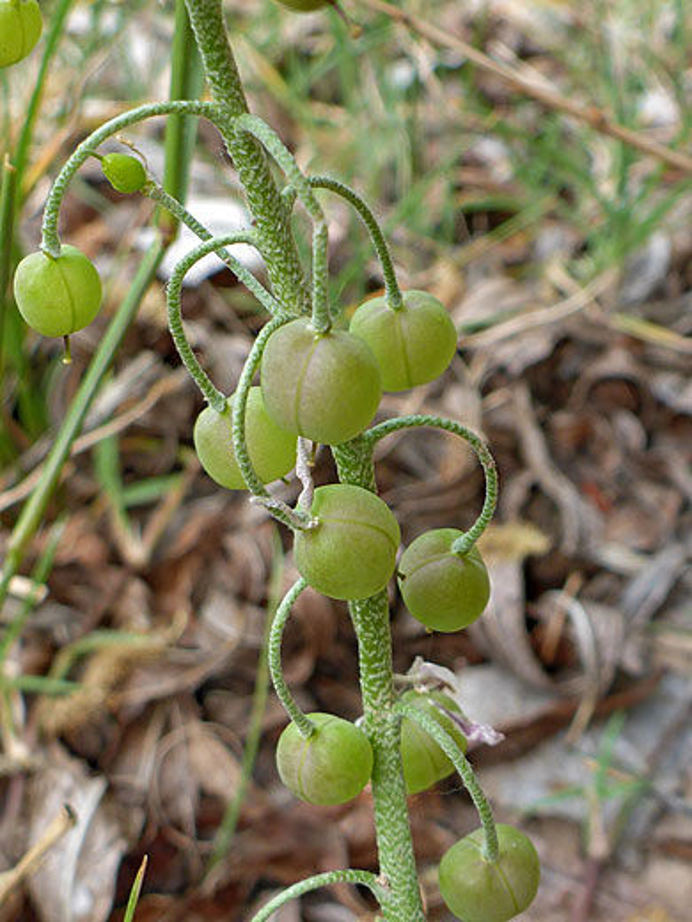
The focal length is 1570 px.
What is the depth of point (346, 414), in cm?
8.0
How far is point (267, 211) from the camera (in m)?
0.085
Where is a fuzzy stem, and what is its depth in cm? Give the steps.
Position in the image: (309, 206)
Endpoints: (256, 116), (330, 325)
Size in pixels = sqrt((330 - 256)^2 + (325 - 116)^2) = 222 px
True size ≈ 1.1 cm
Distance from the camera = focal length * true size / size in pixels = 1570 * 1.1 / 222 = 7.8 cm
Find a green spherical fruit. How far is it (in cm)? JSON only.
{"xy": [320, 382], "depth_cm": 7.9}
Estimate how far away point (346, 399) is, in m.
0.080
